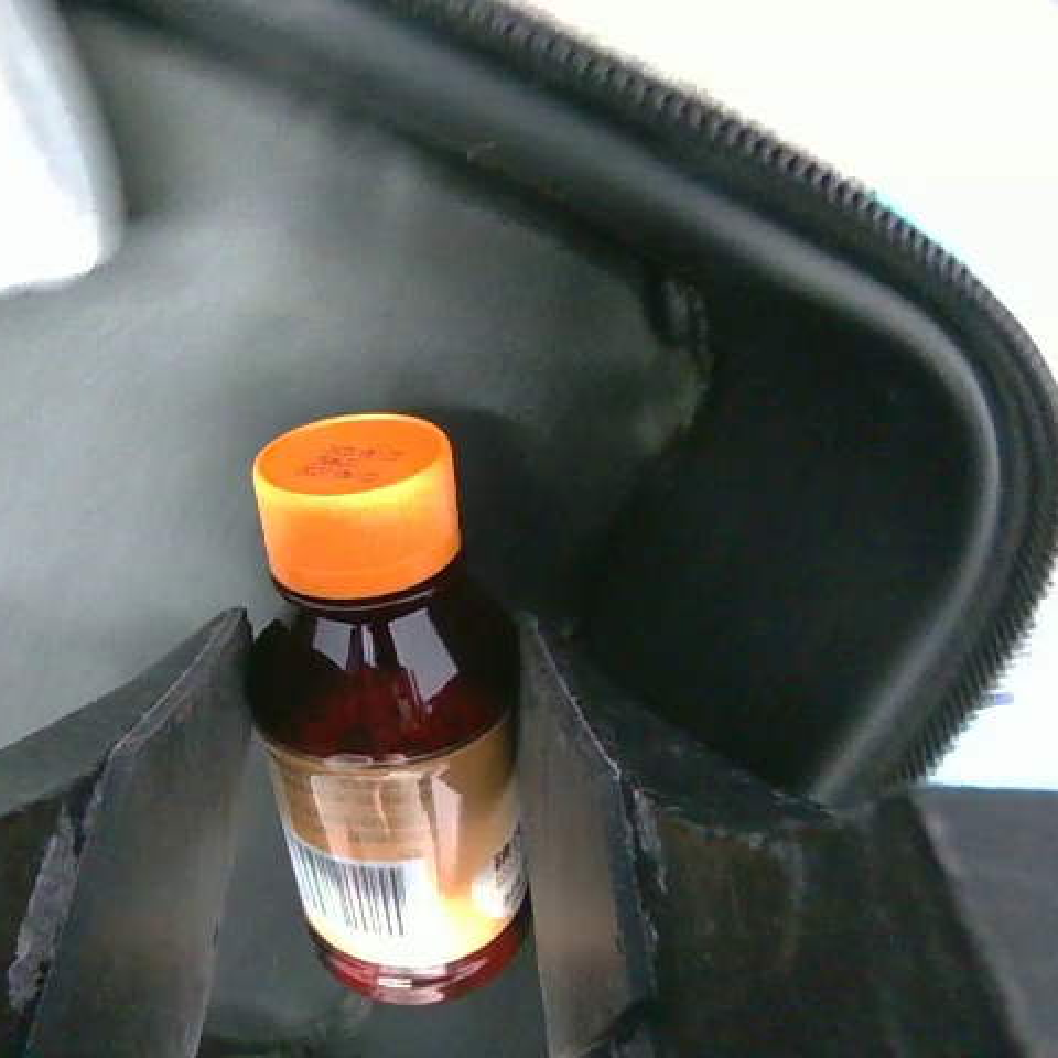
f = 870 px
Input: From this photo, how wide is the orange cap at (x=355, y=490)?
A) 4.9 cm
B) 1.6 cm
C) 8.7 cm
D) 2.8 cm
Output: D)
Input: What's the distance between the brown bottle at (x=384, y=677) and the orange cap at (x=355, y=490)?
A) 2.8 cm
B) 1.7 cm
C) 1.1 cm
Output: A)
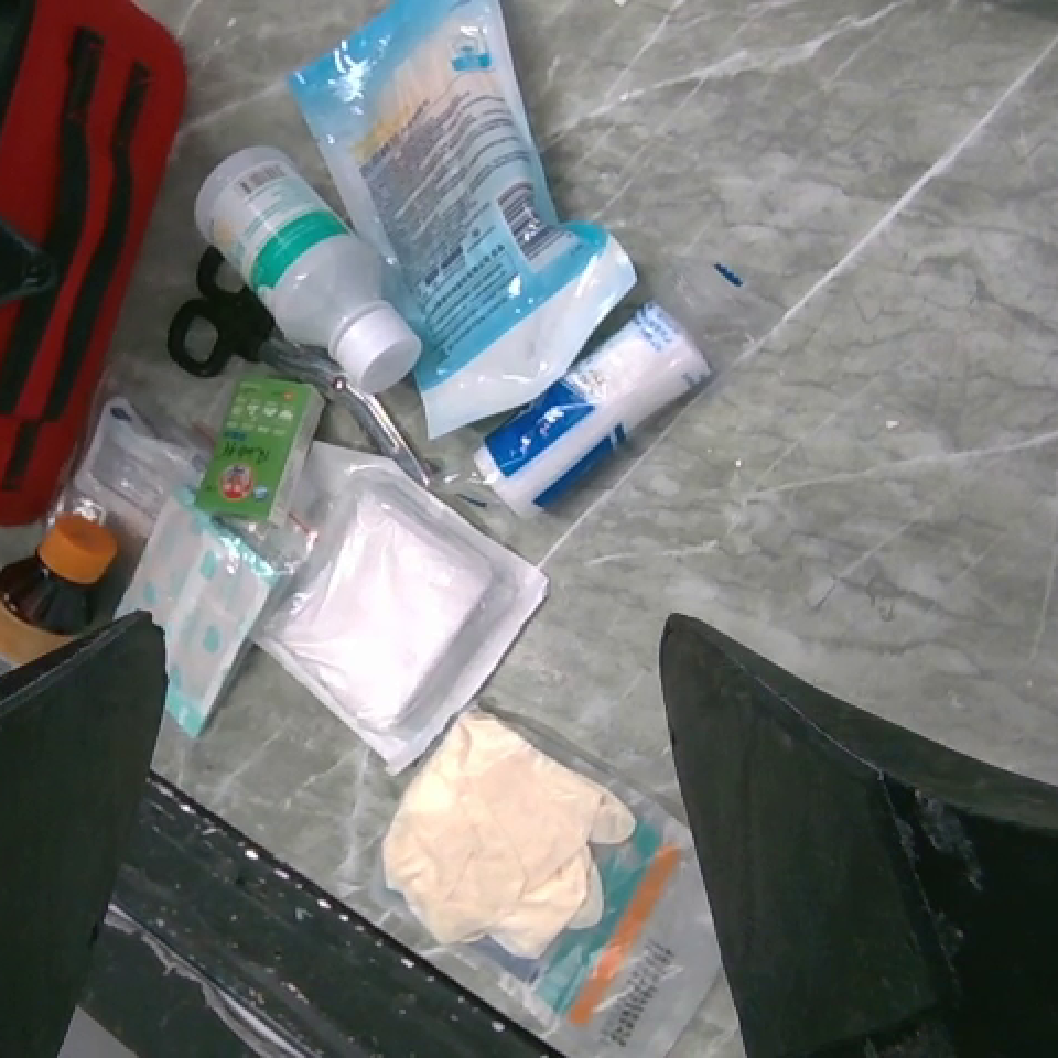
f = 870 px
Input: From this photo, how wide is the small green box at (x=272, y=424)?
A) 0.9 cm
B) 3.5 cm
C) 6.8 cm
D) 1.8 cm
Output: B)
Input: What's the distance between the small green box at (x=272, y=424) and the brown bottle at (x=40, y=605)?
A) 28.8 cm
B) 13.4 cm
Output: B)
